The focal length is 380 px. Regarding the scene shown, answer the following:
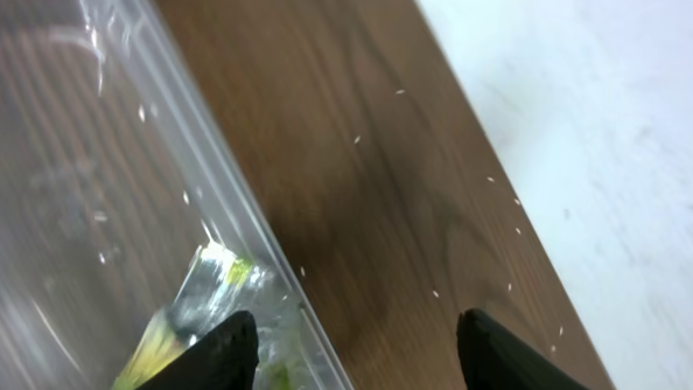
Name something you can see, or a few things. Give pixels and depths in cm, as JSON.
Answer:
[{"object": "wall", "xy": [601, 113], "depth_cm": 30.2}]

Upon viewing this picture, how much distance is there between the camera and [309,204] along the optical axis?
30.0 centimetres

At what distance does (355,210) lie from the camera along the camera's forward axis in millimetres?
316

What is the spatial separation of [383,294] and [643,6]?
0.924 feet

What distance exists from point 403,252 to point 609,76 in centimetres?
21.5

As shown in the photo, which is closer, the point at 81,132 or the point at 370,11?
the point at 81,132

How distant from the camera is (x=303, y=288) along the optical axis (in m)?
0.283

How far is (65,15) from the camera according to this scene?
25.1 cm

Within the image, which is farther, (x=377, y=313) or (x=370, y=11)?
(x=370, y=11)

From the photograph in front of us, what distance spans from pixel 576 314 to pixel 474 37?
313 mm

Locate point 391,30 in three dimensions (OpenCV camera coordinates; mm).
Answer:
(45, -162, 374)

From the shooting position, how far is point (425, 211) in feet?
1.134

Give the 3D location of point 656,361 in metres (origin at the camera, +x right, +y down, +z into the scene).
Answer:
(0.299, 0.160, 0.351)

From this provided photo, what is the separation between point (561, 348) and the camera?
38.3 cm

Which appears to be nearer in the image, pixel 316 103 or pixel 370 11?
pixel 316 103

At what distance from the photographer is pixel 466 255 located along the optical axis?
35.6 cm

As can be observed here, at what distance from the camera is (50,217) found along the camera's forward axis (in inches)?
8.94

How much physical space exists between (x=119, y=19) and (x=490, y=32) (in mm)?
306
